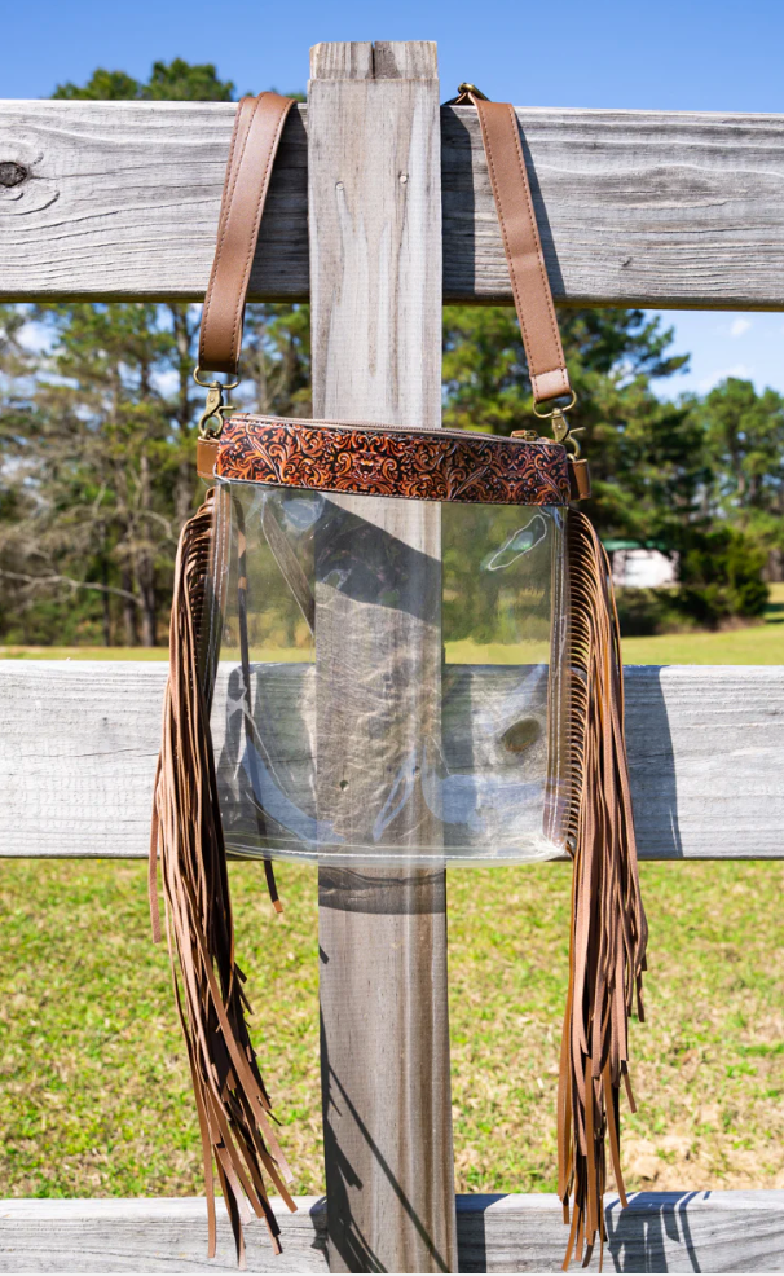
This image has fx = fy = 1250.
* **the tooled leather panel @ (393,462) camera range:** 85 centimetres
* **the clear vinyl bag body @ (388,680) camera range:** 88 centimetres
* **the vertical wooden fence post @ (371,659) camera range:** 88 centimetres
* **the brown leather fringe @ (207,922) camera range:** 86 centimetres
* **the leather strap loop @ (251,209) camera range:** 87 centimetres
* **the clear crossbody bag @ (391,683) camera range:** 88 centimetres
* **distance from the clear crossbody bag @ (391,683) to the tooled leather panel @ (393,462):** 15 centimetres
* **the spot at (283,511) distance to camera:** 87 centimetres
